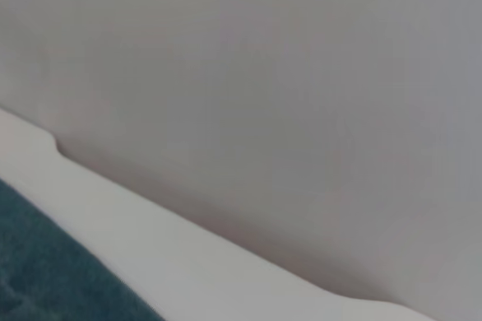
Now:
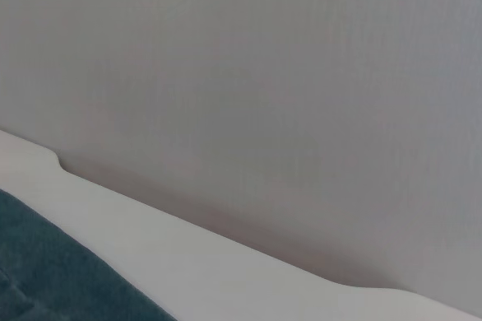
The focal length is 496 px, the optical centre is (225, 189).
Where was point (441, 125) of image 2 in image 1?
[453, 140]
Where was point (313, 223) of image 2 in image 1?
[313, 228]
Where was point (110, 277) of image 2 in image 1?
[103, 276]
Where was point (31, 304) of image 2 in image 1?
[20, 301]
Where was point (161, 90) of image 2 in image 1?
[164, 81]
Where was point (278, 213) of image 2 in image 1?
[278, 216]
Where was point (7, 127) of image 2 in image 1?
[3, 107]
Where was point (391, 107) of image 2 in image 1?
[402, 118]
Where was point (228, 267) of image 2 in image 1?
[224, 270]
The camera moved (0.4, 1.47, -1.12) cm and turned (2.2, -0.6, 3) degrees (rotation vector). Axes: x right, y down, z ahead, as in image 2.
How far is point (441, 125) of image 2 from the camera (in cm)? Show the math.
In image 1: (453, 140)
Lens distortion: small
Corrected for the turn = (453, 140) rotated by (-2.2, 0.6, -3) degrees = (456, 147)
Shift in y = 147 - 125 = 22 px
Pixels from centre = 147 - 189 = -42 px
Depth = (focal length × move down - pixels from centre × move ahead) / shift = (496 × 1.47 - (-42) × (-1.12)) / 22 = (729.12 - 47.04) / 22 = 682.08 / 22 = 31.0 cm
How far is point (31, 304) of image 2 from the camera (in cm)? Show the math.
In image 1: (20, 301)
Lens distortion: small
Corrected for the turn = (20, 301) rotated by (-2.2, 0.6, -3) degrees = (31, 331)
Shift in y = 331 - 304 = 27 px
Pixels from centre = 331 - 189 = 142 px
Depth = (focal length × move down - pixels from centre × move ahead) / shift = (496 × 1.47 - 142 × (-1.12)) / 27 = (729.12 - (-159.04)) / 27 = 888.16 / 27 = 32.9 cm
